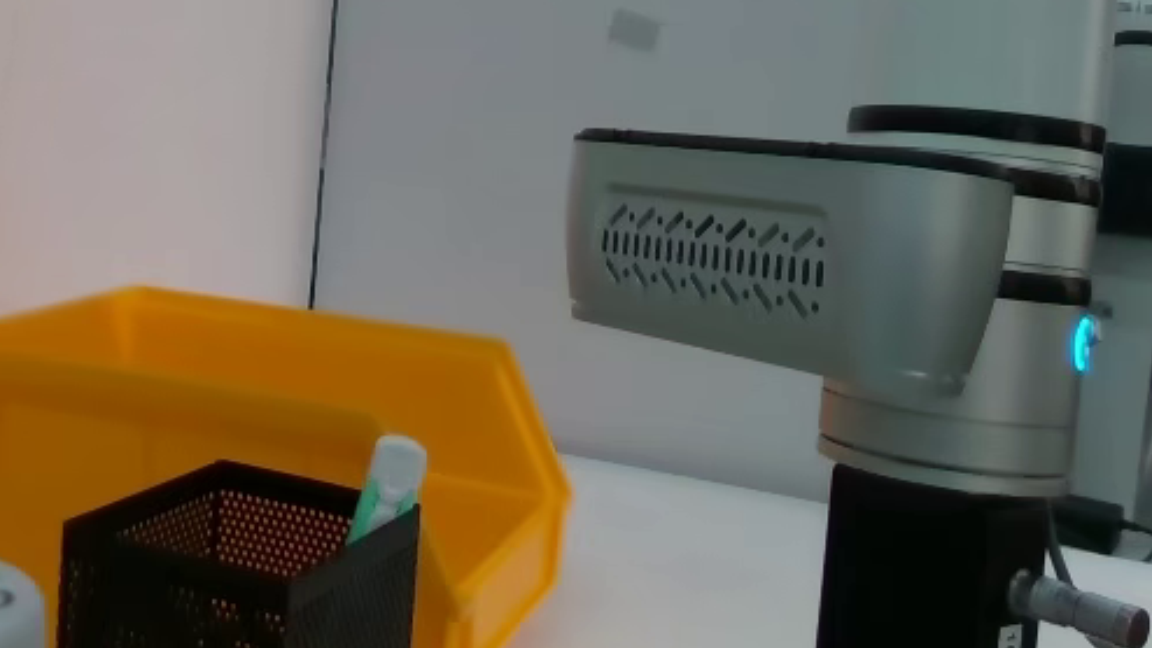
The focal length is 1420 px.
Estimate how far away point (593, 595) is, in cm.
64.7
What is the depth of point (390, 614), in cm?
39.8
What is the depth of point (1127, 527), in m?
2.395
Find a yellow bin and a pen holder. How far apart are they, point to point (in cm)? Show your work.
Yellow bin: pixel (92, 399), depth: about 50.3 cm
Pen holder: pixel (218, 581), depth: about 35.6 cm
Difference across the image: about 7.6 cm
Depth difference = 50.3 - 35.6 = 14.7 cm
Total distance = sqrt(difference across the image^2 + depth difference^2) = sqrt(7.6^2 + 14.7^2) = 16.5 cm
